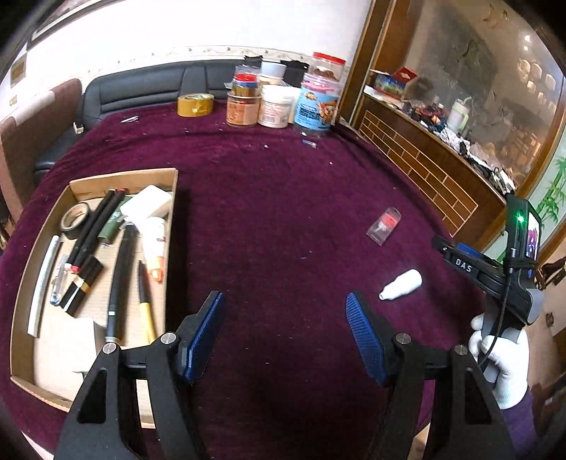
Estimate how far from the lens point (331, 352) is. In mm, please.
189 mm
Point (209, 362) to point (177, 294), how far? In mm, please.
75 mm
Judging from the image, how far is point (331, 352) from point (339, 332)? In mm, please.
25 mm
Of point (177, 294) and point (209, 362), is the latter farther from the camera? True or false?
false
distance point (275, 238) and point (400, 249)
In mm, please.
201 mm
